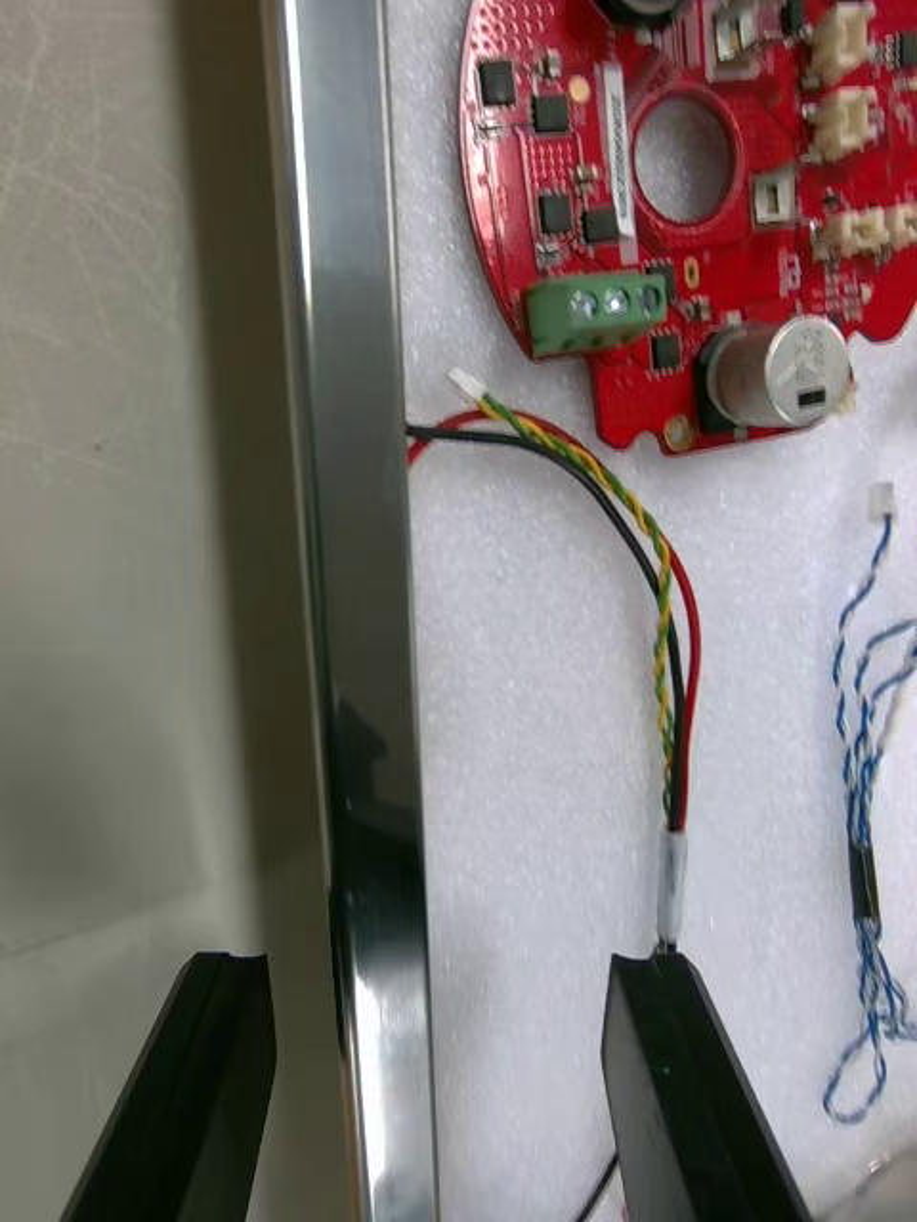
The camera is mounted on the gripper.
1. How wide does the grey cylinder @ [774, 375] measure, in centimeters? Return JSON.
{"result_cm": 1.6}
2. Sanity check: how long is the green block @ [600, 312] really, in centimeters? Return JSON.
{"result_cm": 2.0}
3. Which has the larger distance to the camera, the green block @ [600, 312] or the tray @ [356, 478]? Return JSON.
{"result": "green block"}
